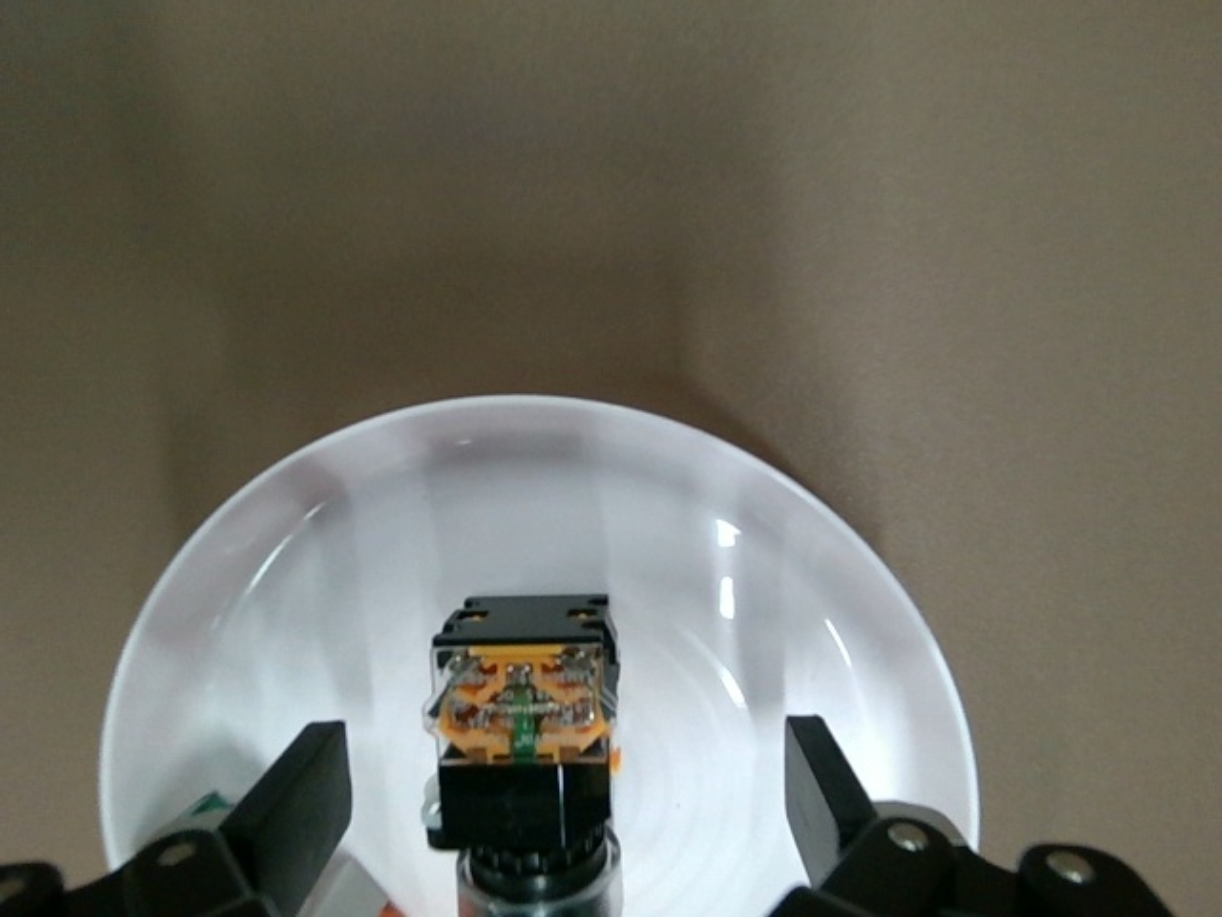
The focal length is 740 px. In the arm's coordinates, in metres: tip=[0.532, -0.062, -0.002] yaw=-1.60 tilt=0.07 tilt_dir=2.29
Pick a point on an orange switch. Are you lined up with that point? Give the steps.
Orange switch: at (526, 715)
Where the gripper would land: (566, 730)
Offset right in the image ≈ -0.004 m
Offset up in the image ≈ 0.020 m
Image right, in the arm's axes = (cos(yaw), sin(yaw)) = (cos(-1.60), sin(-1.60)) = (-0.029, -1.000)
Image up, in the arm's axes = (-sin(yaw), cos(yaw)) = (1.000, -0.029)
Move = offset right × image right + offset up × image up = -0.004 × (-0.029, -1.000) + 0.020 × (1.000, -0.029) = (0.020, 0.003) m
Target = tip + move = (0.532, -0.062) + (0.020, 0.003) = (0.552, -0.059) m
Length of the move = √(0.020² + 0.003²) = 0.02022 m
Lined up (within 0.02 m)? 0.02022 ≥ 0.02, so no
